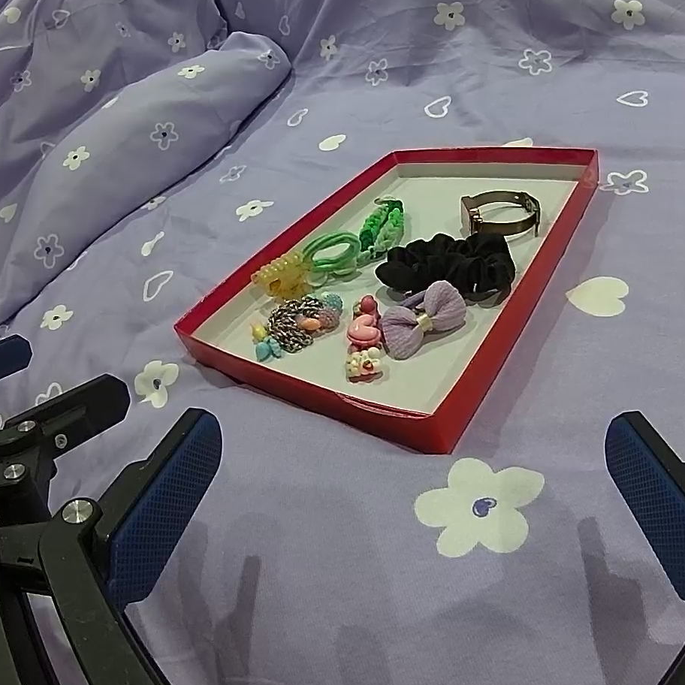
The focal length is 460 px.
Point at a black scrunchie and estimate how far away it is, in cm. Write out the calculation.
Position in the image: (477, 263)
Edges: (378, 265), (514, 265)
Size in pixels = 514 - 378 = 136 px
Actual size ≈ 8.7 cm
Depth = focal length × actual size / size in pixels = 460 × 8.7 / 136 = 29.4 cm
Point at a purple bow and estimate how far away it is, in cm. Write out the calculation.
Position in the image: (439, 307)
Edges: (384, 341), (461, 295)
Size in pixels = √((461 - 384)² + (341 - 295)²) = 90 px
Actual size ≈ 4.9 cm
Depth = focal length × actual size / size in pixels = 460 × 4.9 / 90 = 25.0 cm
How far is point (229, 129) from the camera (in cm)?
70.8
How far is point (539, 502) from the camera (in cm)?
13.8
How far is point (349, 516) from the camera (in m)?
0.153
